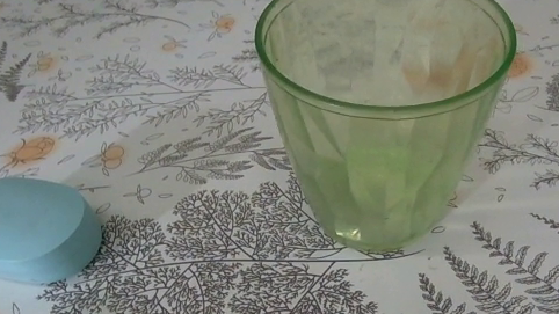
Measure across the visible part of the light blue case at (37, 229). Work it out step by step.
True span ≈ 4.5 cm
Opposite edges: (37, 180), (37, 283)
Span in pixels = 283 − 180 = 103 px
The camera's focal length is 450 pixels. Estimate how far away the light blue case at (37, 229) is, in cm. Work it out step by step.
Distance = focal length × true span / span in pixels = 450 × 4.5 / 103 = 19.7 cm
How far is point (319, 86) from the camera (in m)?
0.18
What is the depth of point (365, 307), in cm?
18.4
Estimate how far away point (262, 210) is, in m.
0.21
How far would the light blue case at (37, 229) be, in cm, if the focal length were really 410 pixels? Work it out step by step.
Distance = focal length × true span / span in pixels = 410 × 4.5 / 103 = 17.9 cm
